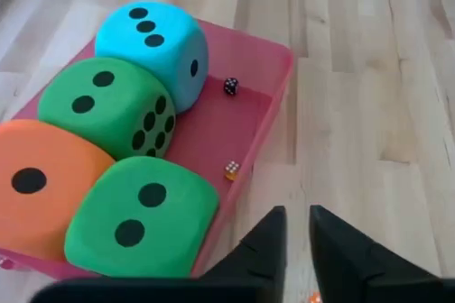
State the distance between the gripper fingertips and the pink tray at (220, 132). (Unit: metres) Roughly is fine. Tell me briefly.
About 0.22 m.
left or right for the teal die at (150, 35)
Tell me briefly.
Left, that's it.
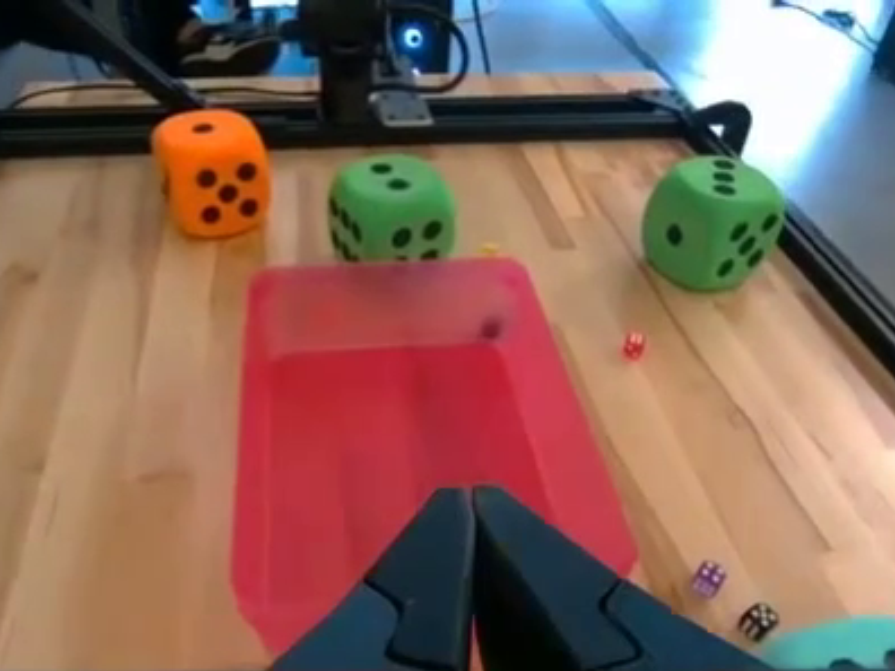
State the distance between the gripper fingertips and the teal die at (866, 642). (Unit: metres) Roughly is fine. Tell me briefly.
About 0.26 m.
